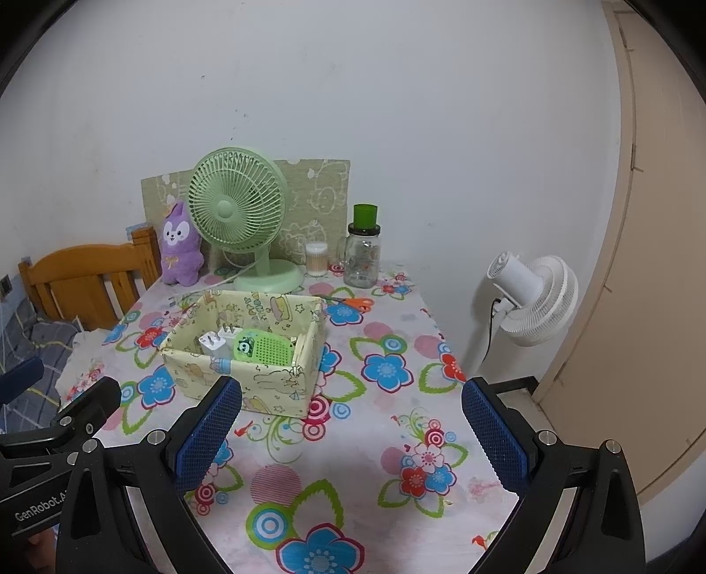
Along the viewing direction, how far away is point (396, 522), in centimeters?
21.5

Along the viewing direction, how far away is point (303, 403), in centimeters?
30.8

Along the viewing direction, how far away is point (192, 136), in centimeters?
51.6

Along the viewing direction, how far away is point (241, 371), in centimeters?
27.8

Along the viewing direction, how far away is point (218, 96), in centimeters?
47.1

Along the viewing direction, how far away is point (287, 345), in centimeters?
38.4

